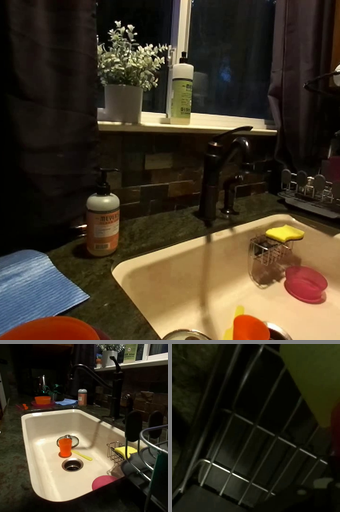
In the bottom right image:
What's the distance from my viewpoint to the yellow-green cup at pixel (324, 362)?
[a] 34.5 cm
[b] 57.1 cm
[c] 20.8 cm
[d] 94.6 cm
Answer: [c] 20.8 cm
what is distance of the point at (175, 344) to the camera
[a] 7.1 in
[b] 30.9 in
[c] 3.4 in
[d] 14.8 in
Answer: [d] 14.8 in
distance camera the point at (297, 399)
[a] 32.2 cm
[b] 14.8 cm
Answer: [a] 32.2 cm
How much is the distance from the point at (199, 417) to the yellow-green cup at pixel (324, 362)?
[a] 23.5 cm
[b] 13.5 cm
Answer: [b] 13.5 cm
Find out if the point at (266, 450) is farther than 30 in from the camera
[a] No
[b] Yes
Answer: [a] No
